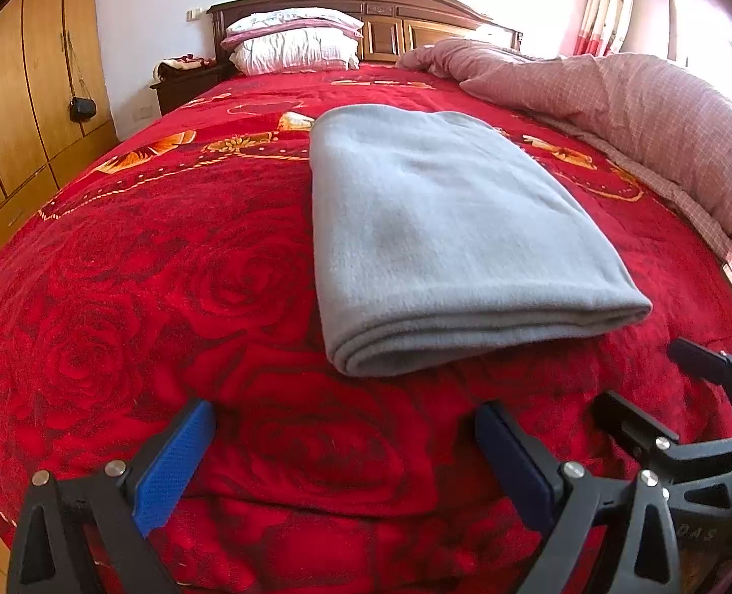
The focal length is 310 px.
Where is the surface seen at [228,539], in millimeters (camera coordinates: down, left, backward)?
(72, 40, -65)

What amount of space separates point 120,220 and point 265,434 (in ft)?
0.645

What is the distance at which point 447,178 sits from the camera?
5.95 inches

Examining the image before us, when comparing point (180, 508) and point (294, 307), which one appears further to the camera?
point (294, 307)

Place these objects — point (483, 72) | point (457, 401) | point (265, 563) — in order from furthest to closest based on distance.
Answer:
point (483, 72) > point (457, 401) > point (265, 563)

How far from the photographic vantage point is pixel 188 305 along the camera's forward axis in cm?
12.0

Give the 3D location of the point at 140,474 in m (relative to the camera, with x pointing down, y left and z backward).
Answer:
(0.044, 0.056, -0.054)

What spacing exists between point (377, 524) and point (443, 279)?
80mm

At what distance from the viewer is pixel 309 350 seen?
11.1 cm

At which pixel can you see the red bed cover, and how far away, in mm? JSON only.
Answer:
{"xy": [155, 280], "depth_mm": 130}

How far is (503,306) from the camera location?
92 mm

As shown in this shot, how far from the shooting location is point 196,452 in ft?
0.257

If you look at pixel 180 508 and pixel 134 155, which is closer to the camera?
pixel 180 508

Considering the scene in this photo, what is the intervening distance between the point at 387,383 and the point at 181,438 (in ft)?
0.230

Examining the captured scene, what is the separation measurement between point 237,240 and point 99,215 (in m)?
0.159

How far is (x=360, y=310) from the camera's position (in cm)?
9.0

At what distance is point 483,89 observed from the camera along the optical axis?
0.664 m

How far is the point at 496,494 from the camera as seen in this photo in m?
0.084
